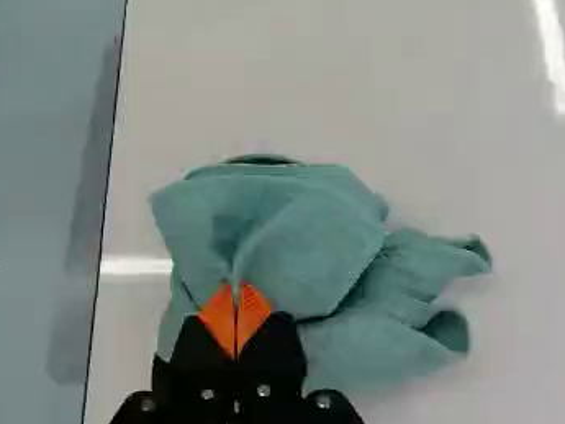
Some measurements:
<question>In terms of distance from the camera, by what margin does the point at (171, 131) exceed the point at (210, 405)? Report lengths in metres.</question>
<answer>approximately 0.201 metres</answer>
<question>Tell me which of the point at (4, 82) and the point at (284, 105) is more distant from the lens.</question>
<answer>the point at (4, 82)</answer>
<question>Check if the point at (48, 205) is closer to camera than the point at (311, 25). (Y/N)</question>
<answer>N</answer>
<question>i need the depth for the point at (35, 56)
Report lengths in metres.</question>
<answer>approximately 1.408 metres</answer>
